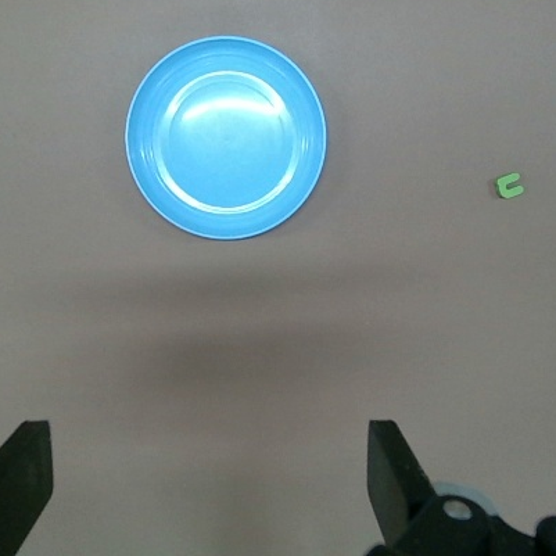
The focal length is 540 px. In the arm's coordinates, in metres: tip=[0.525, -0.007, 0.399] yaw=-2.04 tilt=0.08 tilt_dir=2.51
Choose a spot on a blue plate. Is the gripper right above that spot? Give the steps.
Blue plate: at (225, 139)
Where the gripper would land: (240, 225)
Gap right in the picture ~ -0.013 m
Gap up in the picture ~ 0.086 m
Picture right, in the arm's axes = (cos(yaw), sin(yaw)) = (cos(-2.04), sin(-2.04)) = (-0.452, -0.892)
Picture up, in the arm's axes = (-sin(yaw), cos(yaw)) = (0.892, -0.452)
Move = gap right * picture right + gap up * picture up = -0.013 * (-0.452, -0.892) + 0.086 * (0.892, -0.452) = (0.083, -0.027) m
Goal = tip + move = (0.525, -0.007) + (0.083, -0.027) = (0.608, -0.034) m
Length of the move = sqrt(0.083**2 + (-0.027)**2) = 0.087 m
Lined up (within 0.02 m)? 0.087 >= 0.02, so no
